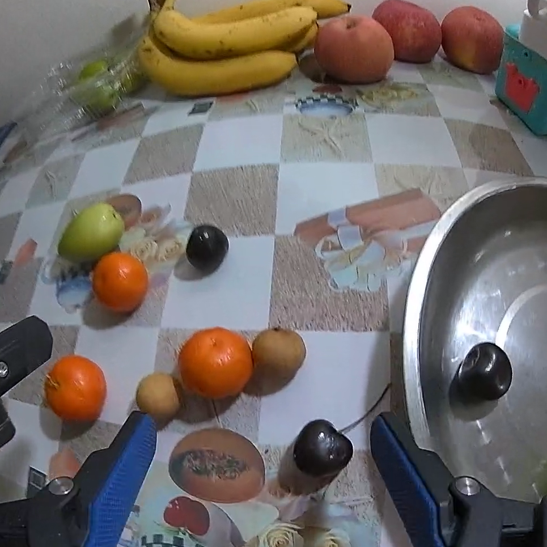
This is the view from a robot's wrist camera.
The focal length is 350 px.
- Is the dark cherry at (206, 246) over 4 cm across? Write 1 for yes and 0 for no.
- 0
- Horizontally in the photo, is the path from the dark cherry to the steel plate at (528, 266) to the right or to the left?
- Right
